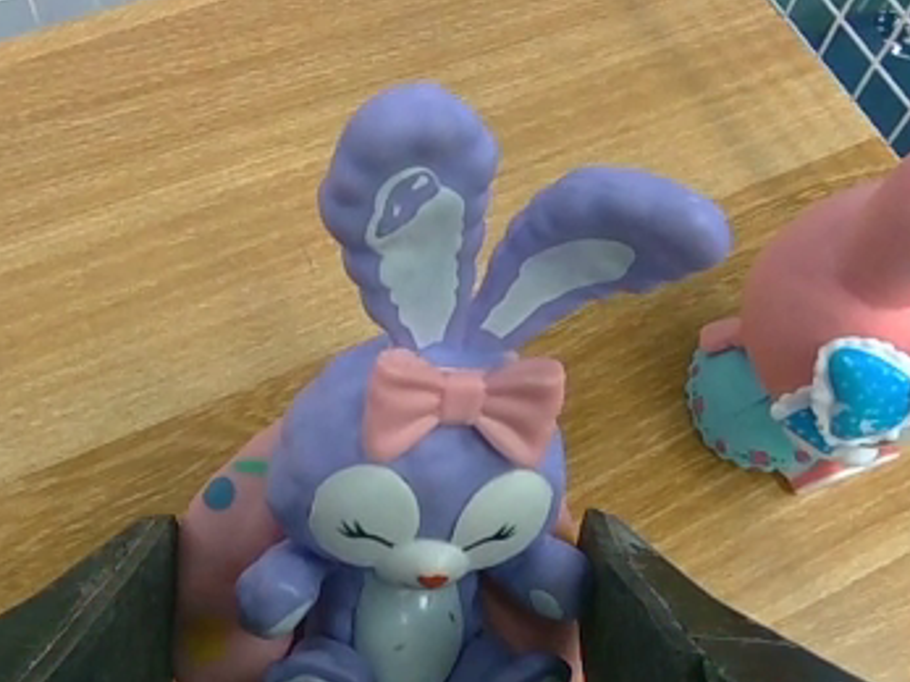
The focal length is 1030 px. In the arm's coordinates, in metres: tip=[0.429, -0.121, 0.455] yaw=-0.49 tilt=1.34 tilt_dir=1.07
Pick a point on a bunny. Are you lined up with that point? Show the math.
Bunny: at (418, 473)
Where the gripper would land if lowered straight down: (376, 542)
Error right in the image ≈ 0.004 m
Error up in the image ≈ -0.005 m (as if seen from straight overhead; perspective puts the point's pixel above the landing spot)
Image right, in the arm's axes = (cos(yaw), sin(yaw)) = (cos(-0.49), sin(-0.49)) = (0.882, -0.471)
Image up, in the arm's axes = (-sin(yaw), cos(yaw)) = (0.471, 0.882)
Move = error right · image right + error up · image up = 0.004 · (0.882, -0.471) + (-0.005) · (0.471, 0.882) = (0.001, -0.006) m
Goal = tip + move = (0.429, -0.121) + (0.001, -0.006) = (0.430, -0.127) m
Distance to move = √(0.001² + (-0.006)²) = 0.006 m
Lined up (within 0.02 m)? 0.006 < 0.02, so yes
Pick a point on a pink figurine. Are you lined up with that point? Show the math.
Pink figurine: at (900, 310)
Where the gripper would land if lowered straight down: (376, 542)
Error right in the image ≈ 0.068 m
Error up in the image ≈ 0.023 m
Image right, in the arm's axes = (cos(yaw), sin(yaw)) = (cos(-0.49), sin(-0.49)) = (0.882, -0.471)
Image up, in the arm's axes = (-sin(yaw), cos(yaw)) = (0.471, 0.882)
Move = error right · image right + error up · image up = 0.068 · (0.882, -0.471) + 0.023 · (0.471, 0.882) = (0.071, -0.012) m
Goal = tip + move = (0.429, -0.121) + (0.071, -0.012) = (0.500, -0.133) m
Distance to move = √(0.071² + (-0.012)²) = 0.072 m
Lined up (within 0.02 m)? 0.072 ≥ 0.02, so no
